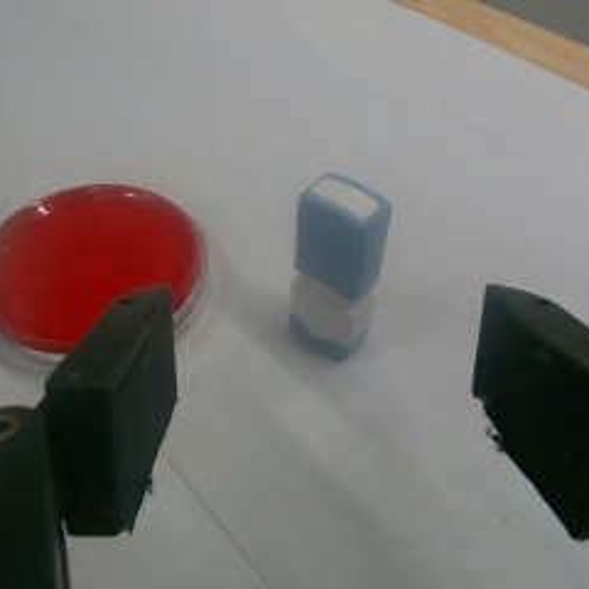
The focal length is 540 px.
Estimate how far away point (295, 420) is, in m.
0.166
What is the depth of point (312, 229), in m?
0.146
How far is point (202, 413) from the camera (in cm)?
16.6
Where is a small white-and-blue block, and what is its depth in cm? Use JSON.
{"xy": [342, 212], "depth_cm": 13.9}
